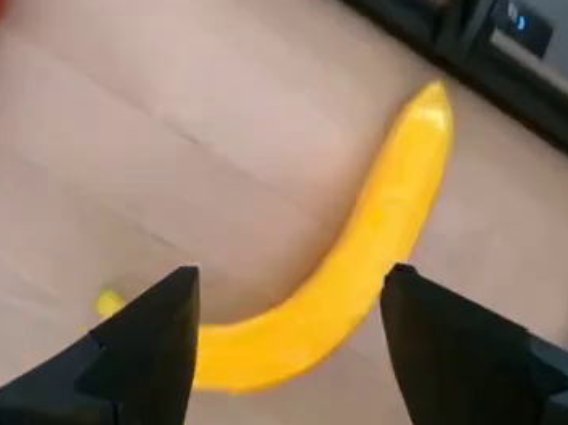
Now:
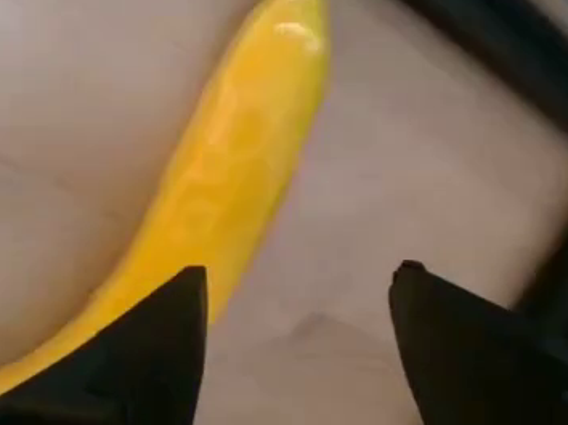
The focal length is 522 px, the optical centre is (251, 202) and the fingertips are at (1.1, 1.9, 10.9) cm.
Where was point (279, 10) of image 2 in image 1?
[422, 106]
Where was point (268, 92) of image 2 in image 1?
[418, 154]
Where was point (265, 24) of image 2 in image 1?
[415, 113]
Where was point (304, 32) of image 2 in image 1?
[437, 119]
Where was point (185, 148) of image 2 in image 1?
[368, 187]
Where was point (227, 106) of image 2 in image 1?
[393, 162]
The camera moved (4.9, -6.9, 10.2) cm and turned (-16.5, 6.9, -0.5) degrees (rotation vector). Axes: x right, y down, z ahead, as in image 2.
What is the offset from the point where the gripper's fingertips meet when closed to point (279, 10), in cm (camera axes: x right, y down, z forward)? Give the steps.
Same point in image 1: (422, 106)
Lens distortion: small
With the camera's turn undone = (422, 106) rotated by (16.5, -6.9, 0.5) degrees = (369, -55)
Parallax in x = 369 − 279 = 90 px
Pixels from centre = 369 − 251 = 118 px
Depth = (focal length × move right − pixels from centre × move ahead) ÷ parallax = (522 × 4.9 − 118 × 10.2) ÷ 90 = (2557.8 − 1203.6) ÷ 90 = 1354.2 ÷ 90 = 15.0 cm
Right of the camera = (x − centre x) × depth ÷ focal length = (279 − 251) × 15.0 ÷ 522 = 0.8 cm
Down from the camera = (y − centre y) × depth ÷ focal length = (10 − 202) × 15.0 ÷ 522 = -5.5 cm
Offset = (right, down, depth) − fingertips = (0.8, -5.5, 15.0) − (1.1, 1.9, 10.9) = (-0.3, -7.4, 4.1) cm
If I closed now, would that point be between the fingertips? no
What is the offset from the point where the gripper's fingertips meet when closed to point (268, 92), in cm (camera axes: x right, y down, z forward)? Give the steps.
Same point in image 1: (418, 154)
Lens distortion: small
With the camera's turn undone = (418, 154) rotated by (16.5, -6.9, 0.5) degrees = (361, -1)
Parallax in x = 361 − 268 = 93 px
Pixels from centre = 361 − 251 = 110 px
Depth = (focal length × move right − pixels from centre × move ahead) ÷ parallax = (522 × 4.9 − 110 × 10.2) ÷ 93 = (2557.8 − 1122) ÷ 93 = 1435.8 ÷ 93 = 15.4 cm
Right of the camera = (x − centre x) × depth ÷ focal length = (268 − 251) × 15.4 ÷ 522 = 0.5 cm
Down from the camera = (y − centre y) × depth ÷ focal length = (92 − 202) × 15.4 ÷ 522 = -3.2 cm
Offset = (right, down, depth) − fingertips = (0.5, -3.2, 15.4) − (1.1, 1.9, 10.9) = (-0.6, -5.1, 4.5) cm
If I closed now, would that point be between the fingertips? no
